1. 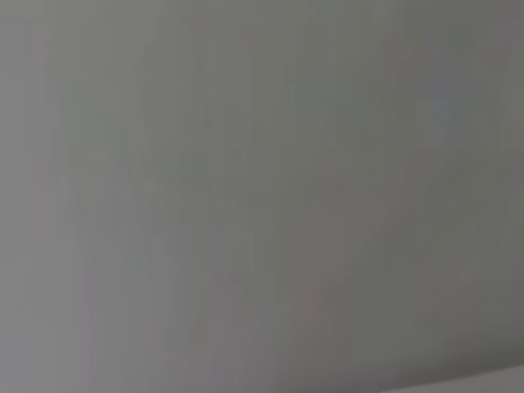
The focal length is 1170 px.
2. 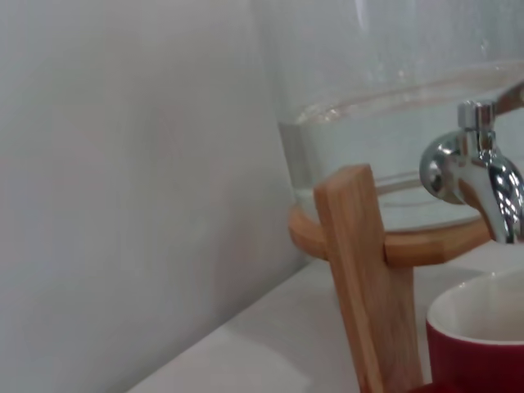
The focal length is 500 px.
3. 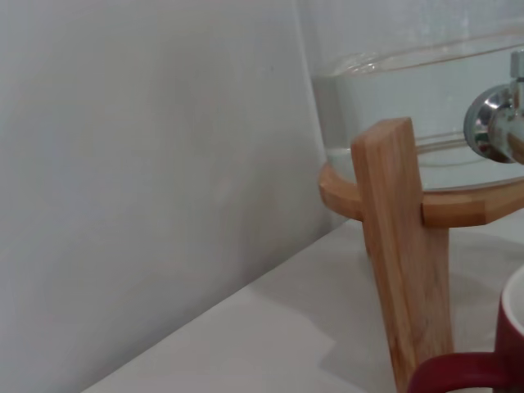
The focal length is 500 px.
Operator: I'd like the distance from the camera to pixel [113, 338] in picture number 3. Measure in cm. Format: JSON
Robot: {"estimate_cm": 35.8}
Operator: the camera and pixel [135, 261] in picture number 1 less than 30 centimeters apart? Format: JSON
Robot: {"estimate": false}
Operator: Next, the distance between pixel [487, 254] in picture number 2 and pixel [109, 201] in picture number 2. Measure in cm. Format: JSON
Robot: {"estimate_cm": 31.4}
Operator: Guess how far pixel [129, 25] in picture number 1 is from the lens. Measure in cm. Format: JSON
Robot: {"estimate_cm": 47.1}
